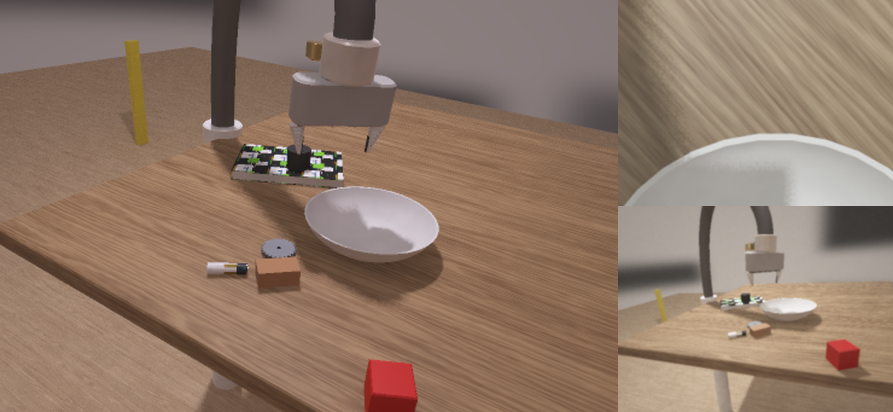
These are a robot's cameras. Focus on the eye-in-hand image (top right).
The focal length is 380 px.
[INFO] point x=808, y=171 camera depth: 0.23 meters
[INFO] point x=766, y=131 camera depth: 0.24 meters
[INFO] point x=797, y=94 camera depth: 0.24 meters
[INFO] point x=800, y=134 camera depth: 0.24 meters
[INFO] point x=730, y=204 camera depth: 0.24 meters
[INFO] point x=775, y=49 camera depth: 0.23 meters
